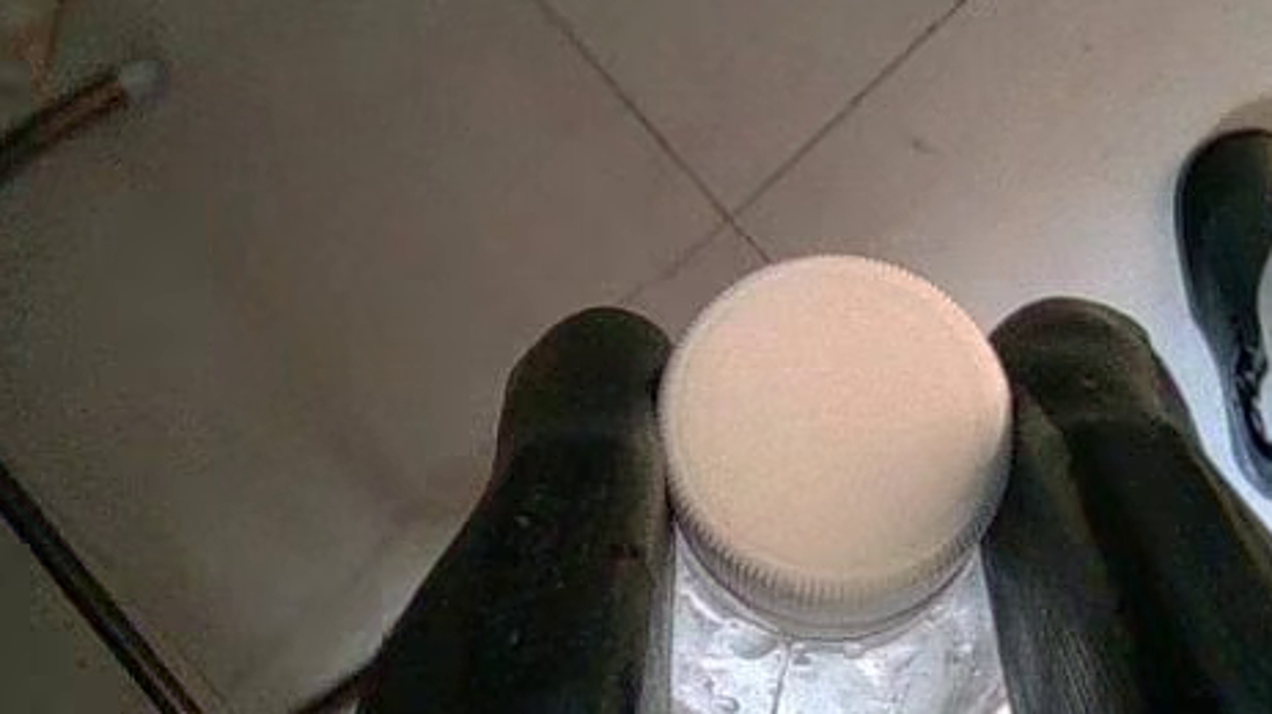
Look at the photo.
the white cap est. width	1.1 in
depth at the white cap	3.4 in
